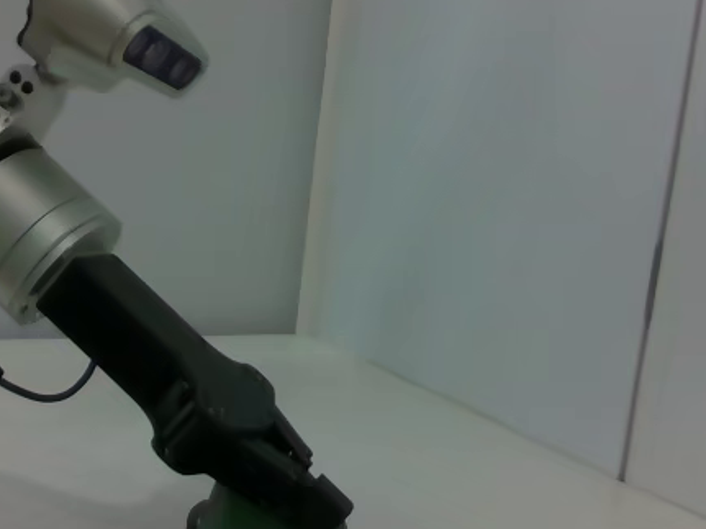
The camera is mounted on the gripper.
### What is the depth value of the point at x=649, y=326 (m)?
0.624 m

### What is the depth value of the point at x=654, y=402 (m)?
0.623 m

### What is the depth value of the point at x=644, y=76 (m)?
0.623 m

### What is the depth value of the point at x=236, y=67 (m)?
0.881 m

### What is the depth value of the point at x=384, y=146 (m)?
0.861 m

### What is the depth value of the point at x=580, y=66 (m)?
0.667 m

